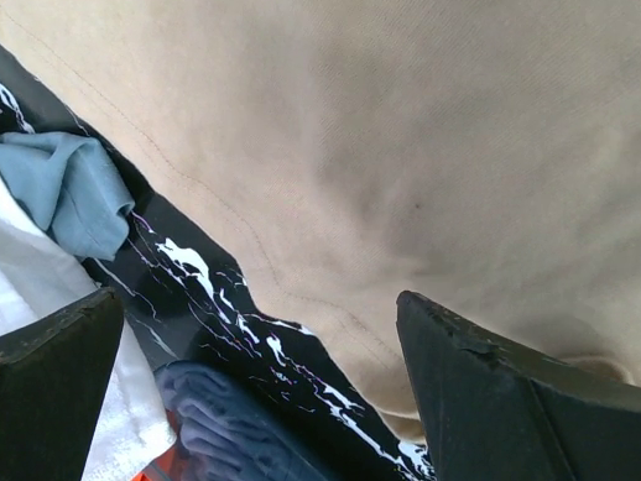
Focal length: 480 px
Operator: If you guide a person sharing the camera's view toward the blue-grey garment at (61, 177) by clock directions, with 12 straight ahead, is it closer to 3 o'clock or 9 o'clock?
Robot: 9 o'clock
Operator: The blue-grey garment at (61, 177) sits toward which compass direction, west or east, if this photo was taken with the camera level and looking south?
Robot: east
